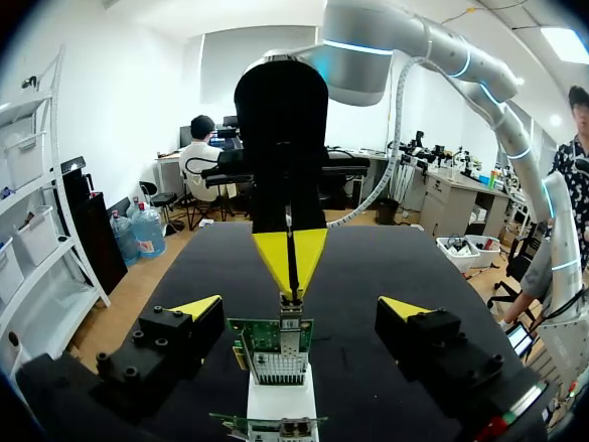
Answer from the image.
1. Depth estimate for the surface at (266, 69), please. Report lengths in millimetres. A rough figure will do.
112
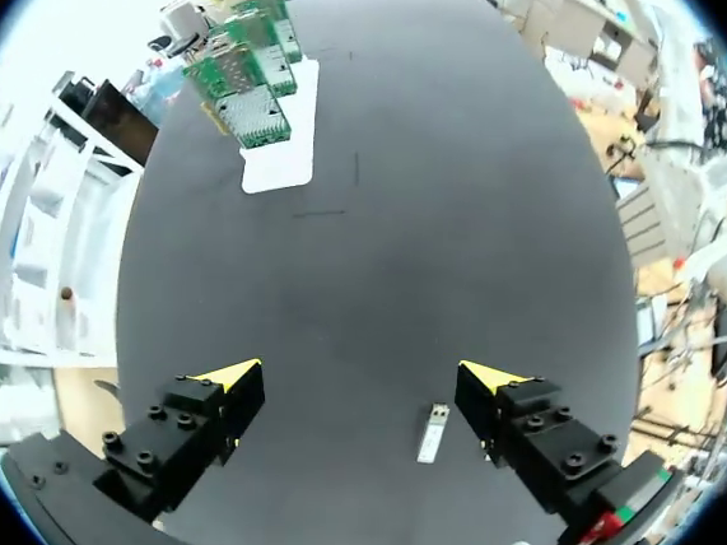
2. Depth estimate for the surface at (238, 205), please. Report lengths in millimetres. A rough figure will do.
264
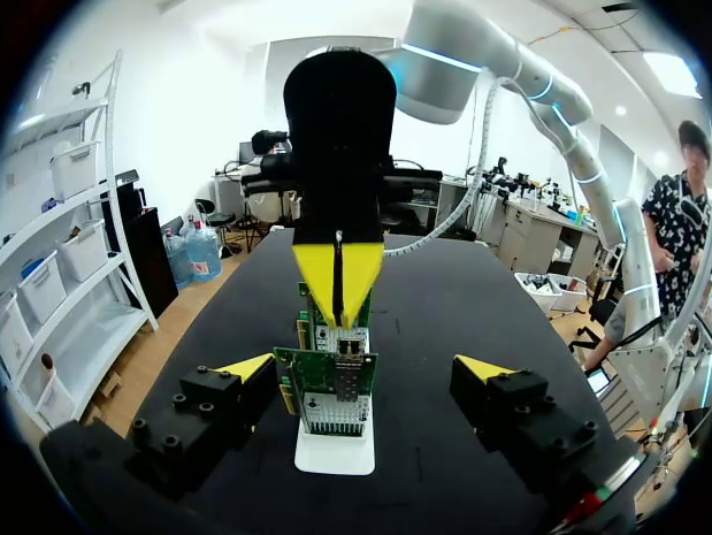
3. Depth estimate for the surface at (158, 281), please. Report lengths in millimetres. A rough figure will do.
1298
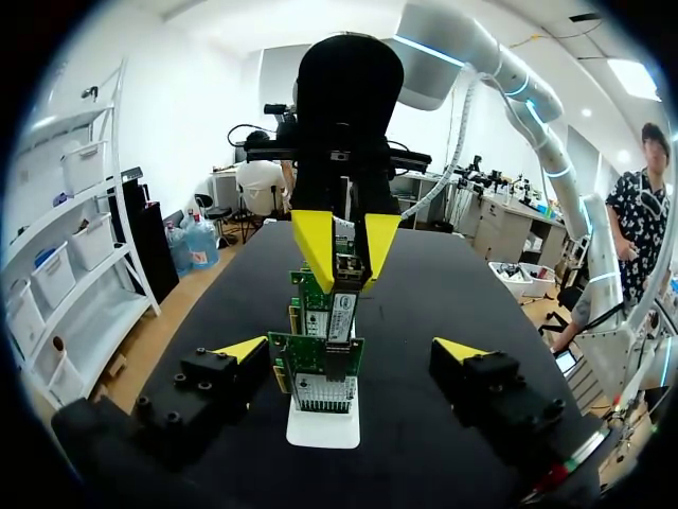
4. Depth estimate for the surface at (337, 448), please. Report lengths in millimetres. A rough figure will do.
175
